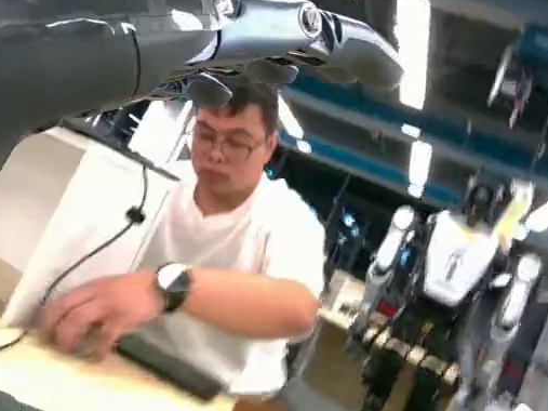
How far are the seated person at column 236, row 230 and point column 442, row 257 from each other, in meters? Answer: 1.28 metres
How far are point column 231, row 236 and point column 50, row 339 from each other, in meters? Answer: 0.40 metres
How far are point column 519, row 149 and point column 464, row 221 from each other, in meters? Answer: 1.96 metres
